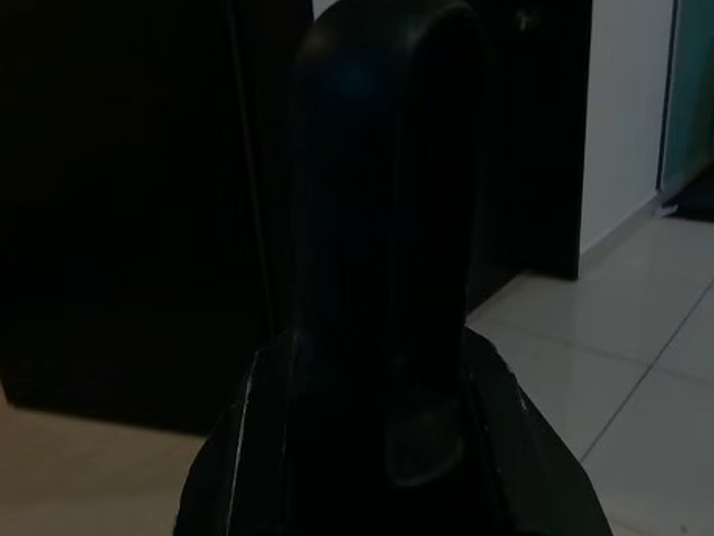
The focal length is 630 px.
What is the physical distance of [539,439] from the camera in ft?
0.253

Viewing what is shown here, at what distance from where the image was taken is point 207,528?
0.067m

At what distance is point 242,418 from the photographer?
0.251 feet

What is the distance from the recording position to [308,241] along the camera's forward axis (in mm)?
68

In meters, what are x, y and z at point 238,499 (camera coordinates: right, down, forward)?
(-0.013, 0.024, 0.067)

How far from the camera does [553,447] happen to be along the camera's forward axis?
3.15 inches

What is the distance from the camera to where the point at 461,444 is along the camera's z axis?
0.074 meters

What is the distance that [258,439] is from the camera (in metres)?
0.073

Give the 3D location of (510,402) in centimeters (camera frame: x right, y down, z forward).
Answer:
(1.8, 1.6, 7.9)

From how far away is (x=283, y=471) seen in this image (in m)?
0.068

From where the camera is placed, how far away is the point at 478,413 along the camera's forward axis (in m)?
0.075

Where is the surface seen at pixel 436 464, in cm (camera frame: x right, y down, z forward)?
(0.9, 2.2, 7.2)
